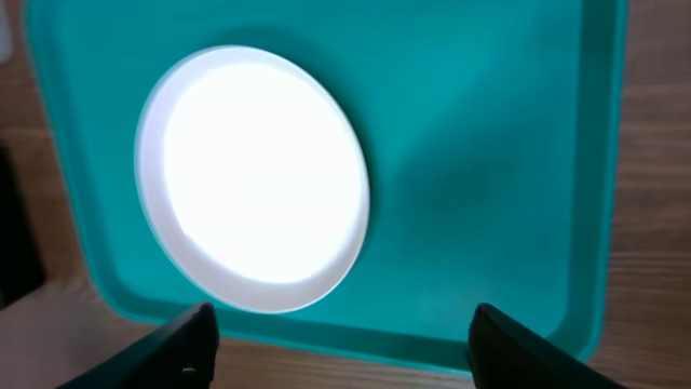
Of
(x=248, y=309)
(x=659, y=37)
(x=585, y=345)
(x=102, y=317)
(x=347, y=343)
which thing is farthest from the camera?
(x=102, y=317)

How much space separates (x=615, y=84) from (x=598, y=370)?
0.166 metres

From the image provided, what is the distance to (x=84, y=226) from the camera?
0.324 metres

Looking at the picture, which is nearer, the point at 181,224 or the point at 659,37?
the point at 659,37

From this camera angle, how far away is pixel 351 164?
0.233 meters

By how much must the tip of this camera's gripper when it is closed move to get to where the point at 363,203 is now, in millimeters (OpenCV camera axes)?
(14, -28, 138)

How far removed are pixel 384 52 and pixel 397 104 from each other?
0.105 ft

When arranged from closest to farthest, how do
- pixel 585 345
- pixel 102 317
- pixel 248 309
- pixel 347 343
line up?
pixel 585 345
pixel 347 343
pixel 248 309
pixel 102 317

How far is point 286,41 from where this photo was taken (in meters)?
0.232

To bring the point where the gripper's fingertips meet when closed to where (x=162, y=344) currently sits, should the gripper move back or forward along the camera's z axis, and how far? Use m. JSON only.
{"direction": "back", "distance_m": 0.026}

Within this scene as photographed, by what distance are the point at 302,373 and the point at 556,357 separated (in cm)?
27.0

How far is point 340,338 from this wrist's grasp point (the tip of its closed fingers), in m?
0.185

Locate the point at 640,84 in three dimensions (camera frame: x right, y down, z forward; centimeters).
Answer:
(14.9, -5.4, 17.3)

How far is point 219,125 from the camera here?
10.40 inches

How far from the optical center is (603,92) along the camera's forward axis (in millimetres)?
170

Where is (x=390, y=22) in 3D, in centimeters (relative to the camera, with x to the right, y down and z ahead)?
(2.8, -10.1, 20.6)

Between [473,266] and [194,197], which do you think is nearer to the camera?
[473,266]

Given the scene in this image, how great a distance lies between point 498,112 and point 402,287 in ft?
0.423

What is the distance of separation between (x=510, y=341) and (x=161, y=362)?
71 mm

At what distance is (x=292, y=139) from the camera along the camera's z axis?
246 mm

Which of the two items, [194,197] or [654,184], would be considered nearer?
[654,184]

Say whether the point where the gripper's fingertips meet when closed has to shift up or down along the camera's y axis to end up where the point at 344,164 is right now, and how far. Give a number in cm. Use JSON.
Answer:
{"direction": "up", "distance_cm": 5.4}

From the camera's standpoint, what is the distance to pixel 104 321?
0.380 metres

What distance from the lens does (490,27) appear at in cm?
18.9

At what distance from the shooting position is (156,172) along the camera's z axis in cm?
29.5

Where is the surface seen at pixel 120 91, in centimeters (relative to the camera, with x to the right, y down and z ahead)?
(-18.7, -8.6, 29.3)

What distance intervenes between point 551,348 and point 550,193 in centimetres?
15.3
